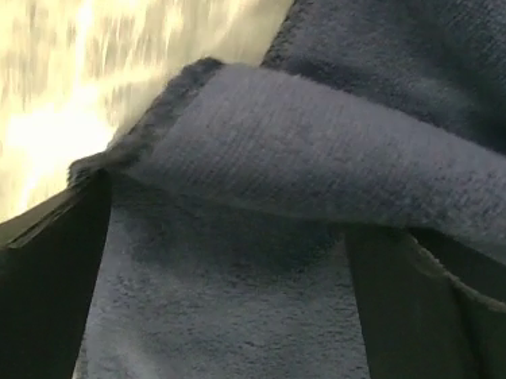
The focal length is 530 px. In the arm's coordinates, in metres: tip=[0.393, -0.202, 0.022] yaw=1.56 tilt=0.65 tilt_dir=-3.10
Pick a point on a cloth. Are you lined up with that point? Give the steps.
Cloth: at (466, 80)
Where the gripper would land if it went straight down: (225, 190)
Error right in the image ≈ 0.061 m
Error up in the image ≈ 0.034 m
Image right, in the arm's axes = (cos(yaw), sin(yaw)) = (cos(1.56), sin(1.56)) = (0.011, 1.000)
Image up, in the arm's axes = (-sin(yaw), cos(yaw)) = (-1.000, 0.011)
Move = error right × image right + error up × image up = 0.061 × (0.011, 1.000) + 0.034 × (-1.000, 0.011) = (-0.033, 0.061) m
Target = tip + move = (0.393, -0.202) + (-0.033, 0.061) = (0.360, -0.141) m
Length of the move = √((-0.033)² + 0.061²) = 0.069 m
Lined up (within 0.02 m)? 0.069 ≥ 0.02, so no
